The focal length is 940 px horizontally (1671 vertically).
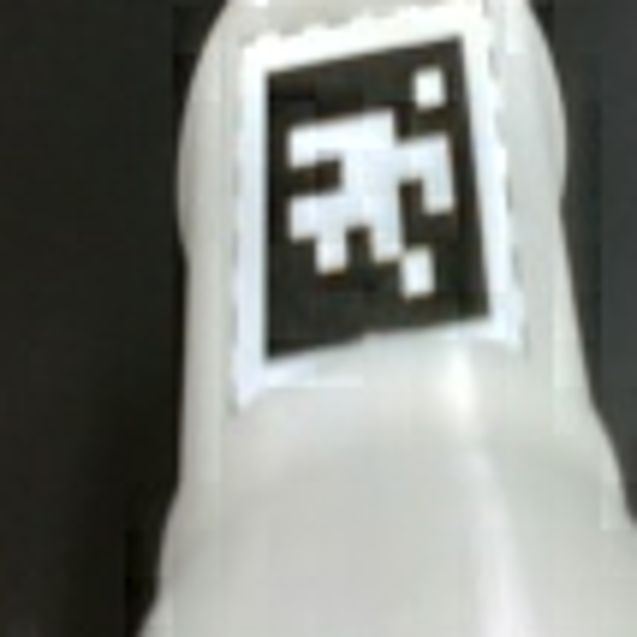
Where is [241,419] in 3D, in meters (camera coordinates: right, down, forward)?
(-0.006, 0.005, 0.080)

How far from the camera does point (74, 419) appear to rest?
0.129 metres

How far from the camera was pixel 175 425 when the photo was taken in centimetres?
12.8

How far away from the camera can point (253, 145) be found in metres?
0.091

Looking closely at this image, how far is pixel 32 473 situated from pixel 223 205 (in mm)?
49

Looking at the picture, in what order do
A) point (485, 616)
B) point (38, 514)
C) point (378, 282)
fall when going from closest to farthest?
point (485, 616), point (378, 282), point (38, 514)

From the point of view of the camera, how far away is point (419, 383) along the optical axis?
76mm

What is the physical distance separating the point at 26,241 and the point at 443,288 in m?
0.076

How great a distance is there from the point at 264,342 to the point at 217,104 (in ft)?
0.065

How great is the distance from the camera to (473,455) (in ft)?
0.230

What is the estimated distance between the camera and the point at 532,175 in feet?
0.289

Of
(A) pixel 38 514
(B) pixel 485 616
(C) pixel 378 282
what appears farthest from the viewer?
(A) pixel 38 514

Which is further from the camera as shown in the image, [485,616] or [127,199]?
[127,199]

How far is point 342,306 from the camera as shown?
8.2 centimetres

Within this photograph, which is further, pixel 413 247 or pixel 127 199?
pixel 127 199

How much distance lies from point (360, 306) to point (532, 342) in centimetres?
1.5

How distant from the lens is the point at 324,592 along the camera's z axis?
2.54 inches

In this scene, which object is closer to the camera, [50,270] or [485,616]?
[485,616]

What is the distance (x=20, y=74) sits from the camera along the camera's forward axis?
145 mm

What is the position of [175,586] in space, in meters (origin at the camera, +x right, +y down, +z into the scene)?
(-0.011, 0.012, 0.075)

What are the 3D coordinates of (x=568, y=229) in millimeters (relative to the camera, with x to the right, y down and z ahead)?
(36, -7, 133)
